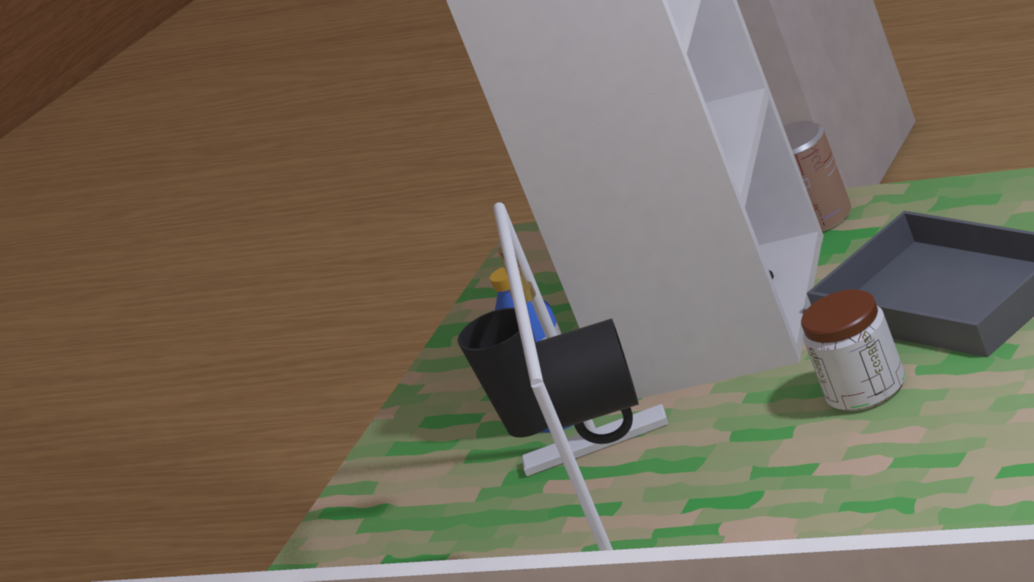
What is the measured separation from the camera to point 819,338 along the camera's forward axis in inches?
160.97

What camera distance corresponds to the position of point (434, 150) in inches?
256.89

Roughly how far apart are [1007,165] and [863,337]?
175.8cm

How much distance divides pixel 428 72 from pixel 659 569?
3.416 m

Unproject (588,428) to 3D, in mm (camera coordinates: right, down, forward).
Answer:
(75, 145, 4239)

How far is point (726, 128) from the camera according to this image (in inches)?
170.28

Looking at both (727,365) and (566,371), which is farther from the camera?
(727,365)

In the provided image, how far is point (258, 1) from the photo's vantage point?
24.105 feet

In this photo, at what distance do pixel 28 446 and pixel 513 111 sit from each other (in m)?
2.155

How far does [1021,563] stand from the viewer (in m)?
3.289

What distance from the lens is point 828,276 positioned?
14.128ft

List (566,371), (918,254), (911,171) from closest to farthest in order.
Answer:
(566,371), (918,254), (911,171)

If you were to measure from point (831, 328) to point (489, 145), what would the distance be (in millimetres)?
2427

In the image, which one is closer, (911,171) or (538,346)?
(538,346)

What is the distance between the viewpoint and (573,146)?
415.9 centimetres

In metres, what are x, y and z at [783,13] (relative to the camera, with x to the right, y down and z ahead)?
(0.376, -0.390, 5.646)

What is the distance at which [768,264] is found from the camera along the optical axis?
4435 millimetres
